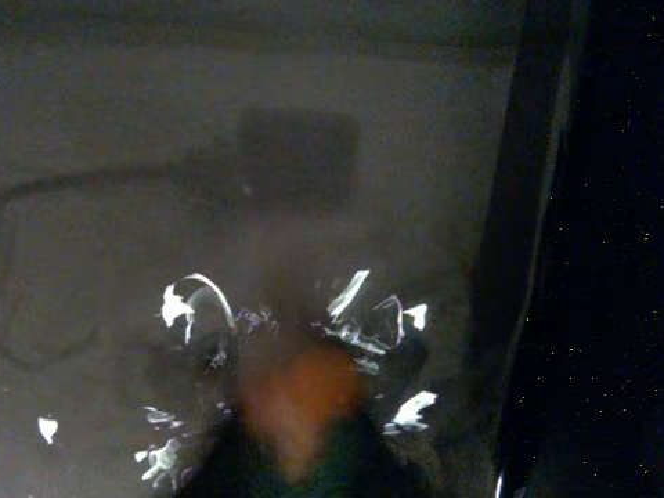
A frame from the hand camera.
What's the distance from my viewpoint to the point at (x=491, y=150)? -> Somewhere near 0.092 m.
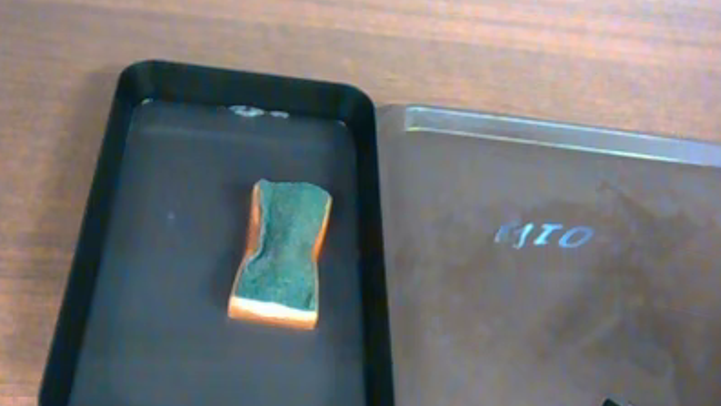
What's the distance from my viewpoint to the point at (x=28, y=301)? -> Somewhere near 0.341 m.
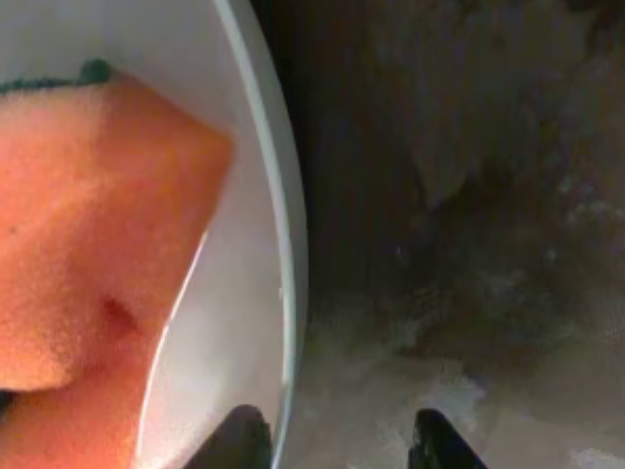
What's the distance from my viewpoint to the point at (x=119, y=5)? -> Somewhere near 0.111 m.
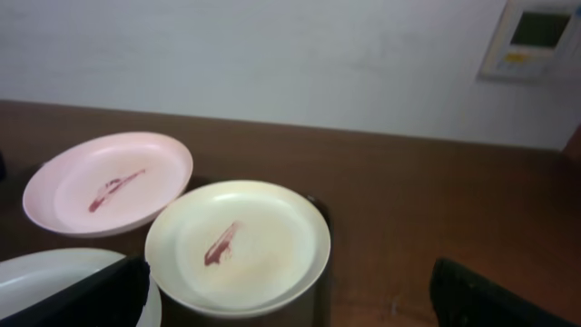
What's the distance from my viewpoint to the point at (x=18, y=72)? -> Somewhere near 0.600 m.
